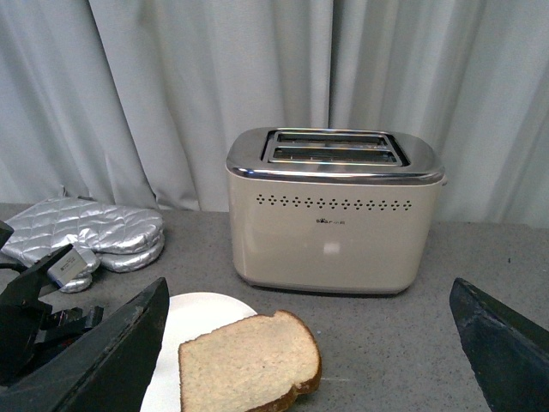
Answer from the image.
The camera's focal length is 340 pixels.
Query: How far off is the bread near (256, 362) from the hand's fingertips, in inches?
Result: 10.8 inches.
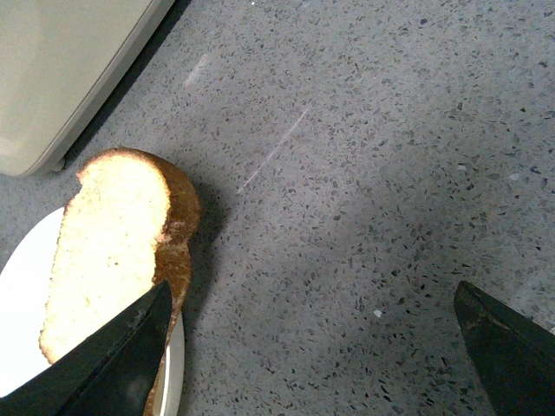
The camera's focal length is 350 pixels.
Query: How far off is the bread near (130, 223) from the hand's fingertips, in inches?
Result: 4.1 inches.
